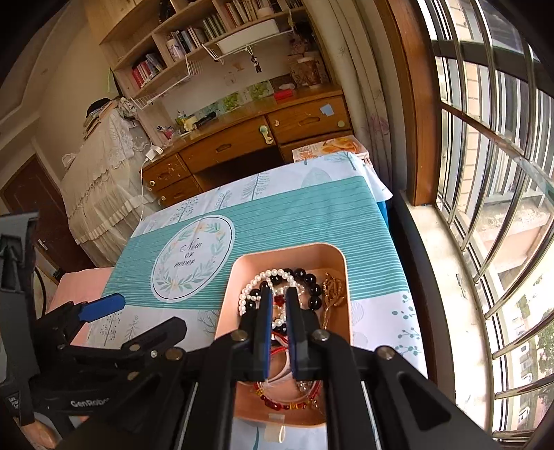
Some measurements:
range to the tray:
233 mm.
